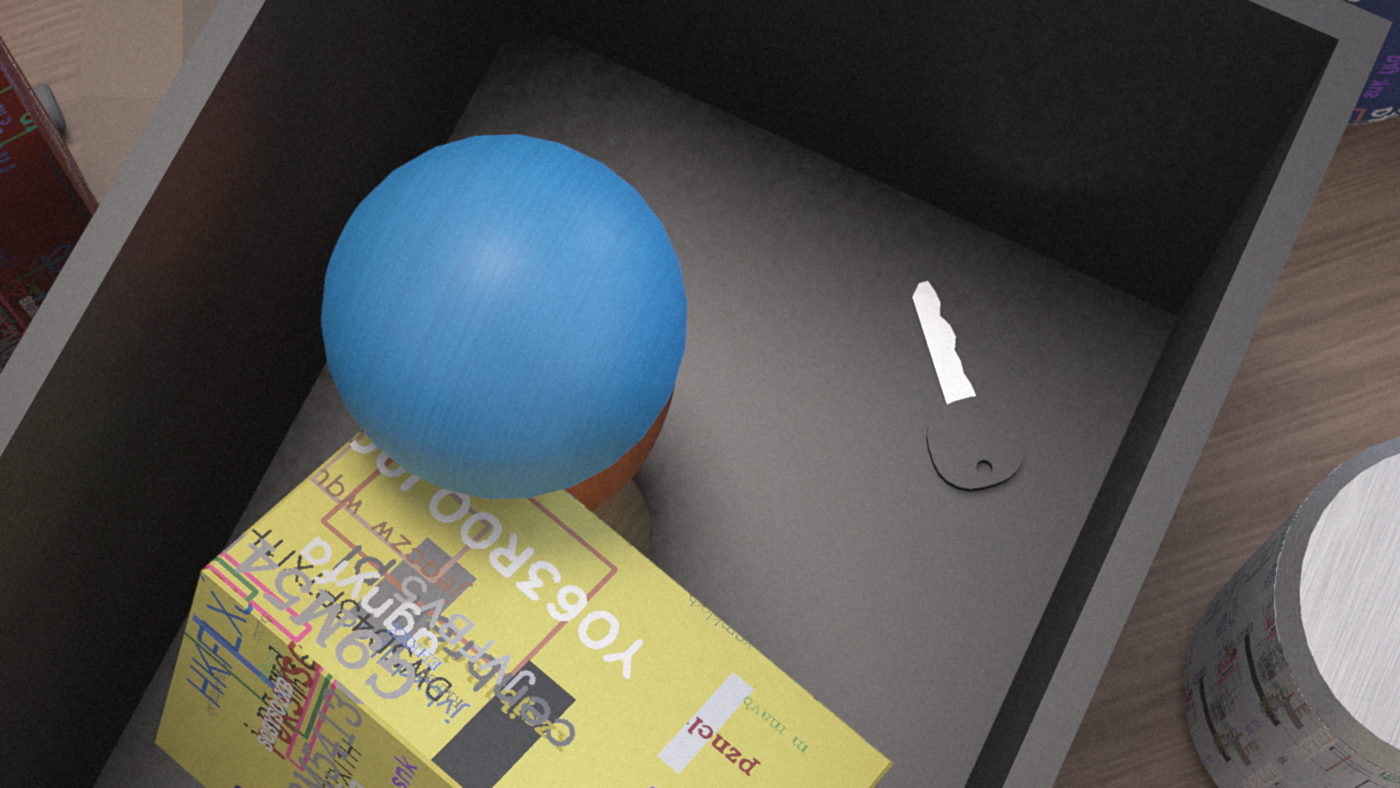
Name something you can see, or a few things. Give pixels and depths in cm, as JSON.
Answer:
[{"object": "ball", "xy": [504, 316], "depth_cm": 45.8}]

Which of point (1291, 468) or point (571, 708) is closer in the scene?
point (571, 708)

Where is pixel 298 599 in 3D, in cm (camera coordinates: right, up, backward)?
(-7.5, -3.8, -48.6)

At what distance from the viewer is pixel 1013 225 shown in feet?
2.117

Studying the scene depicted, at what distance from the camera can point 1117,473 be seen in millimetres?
577

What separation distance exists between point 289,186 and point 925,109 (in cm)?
15.0

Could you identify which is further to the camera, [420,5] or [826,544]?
[826,544]

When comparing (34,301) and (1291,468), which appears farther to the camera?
(1291,468)

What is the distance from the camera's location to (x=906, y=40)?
57.7 centimetres

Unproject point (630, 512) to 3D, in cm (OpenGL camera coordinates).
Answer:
(-1.6, -2.7, -60.0)

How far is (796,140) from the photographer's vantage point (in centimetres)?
66.0

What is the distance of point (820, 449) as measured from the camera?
640 millimetres

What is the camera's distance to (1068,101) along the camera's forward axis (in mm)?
567

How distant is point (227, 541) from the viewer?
632 mm

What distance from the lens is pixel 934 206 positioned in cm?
65.8

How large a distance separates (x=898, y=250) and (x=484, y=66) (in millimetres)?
115

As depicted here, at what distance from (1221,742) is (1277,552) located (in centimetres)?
7.6

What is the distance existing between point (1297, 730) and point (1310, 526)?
0.143 ft
